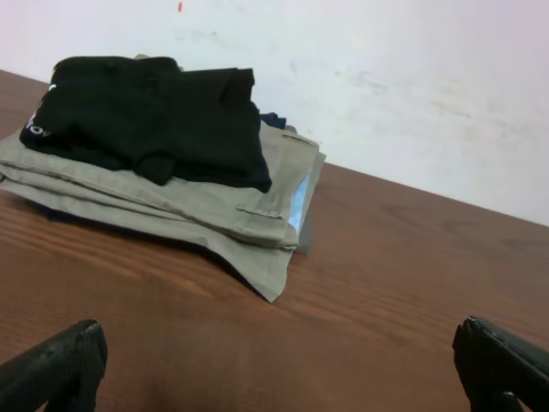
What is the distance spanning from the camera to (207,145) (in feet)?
1.131

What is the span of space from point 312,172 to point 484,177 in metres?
0.334

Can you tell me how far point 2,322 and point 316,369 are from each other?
0.726 ft

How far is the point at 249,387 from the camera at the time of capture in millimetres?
256

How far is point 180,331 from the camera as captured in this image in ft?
0.915

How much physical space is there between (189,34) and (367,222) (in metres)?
0.357

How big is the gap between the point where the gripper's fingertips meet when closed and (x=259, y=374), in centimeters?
19.2

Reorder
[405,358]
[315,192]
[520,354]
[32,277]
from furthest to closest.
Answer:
[315,192] > [405,358] > [32,277] > [520,354]

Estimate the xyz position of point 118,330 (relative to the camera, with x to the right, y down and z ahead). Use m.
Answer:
(-0.112, 0.089, 0.267)

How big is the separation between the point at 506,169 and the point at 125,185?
1.870 ft

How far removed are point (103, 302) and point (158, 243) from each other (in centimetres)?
8.1

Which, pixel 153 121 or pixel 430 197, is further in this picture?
pixel 430 197

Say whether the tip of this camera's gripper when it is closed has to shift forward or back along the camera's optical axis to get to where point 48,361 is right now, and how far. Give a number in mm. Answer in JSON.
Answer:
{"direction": "back", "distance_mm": 22}

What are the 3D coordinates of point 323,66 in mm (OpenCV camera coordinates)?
(69, -198, 528)

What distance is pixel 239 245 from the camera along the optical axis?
326 millimetres

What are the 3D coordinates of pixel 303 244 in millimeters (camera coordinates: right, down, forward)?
(31, 41, 396)

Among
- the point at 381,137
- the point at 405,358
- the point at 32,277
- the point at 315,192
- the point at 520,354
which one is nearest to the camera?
the point at 520,354

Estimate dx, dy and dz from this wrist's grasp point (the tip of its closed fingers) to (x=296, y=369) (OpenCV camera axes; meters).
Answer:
(0.016, 0.089, 0.183)

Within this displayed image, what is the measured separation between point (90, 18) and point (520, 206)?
73.2 cm

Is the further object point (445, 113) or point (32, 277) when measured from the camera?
point (445, 113)

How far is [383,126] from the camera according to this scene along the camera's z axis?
0.565m

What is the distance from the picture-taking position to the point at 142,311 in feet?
0.934

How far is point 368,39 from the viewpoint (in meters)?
0.505

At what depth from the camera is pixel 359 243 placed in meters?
0.439

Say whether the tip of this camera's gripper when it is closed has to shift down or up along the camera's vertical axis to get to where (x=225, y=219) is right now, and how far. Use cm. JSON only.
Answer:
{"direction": "up", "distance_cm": 2.3}

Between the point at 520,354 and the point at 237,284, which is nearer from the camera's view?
the point at 520,354

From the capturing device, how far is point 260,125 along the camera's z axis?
1.377ft
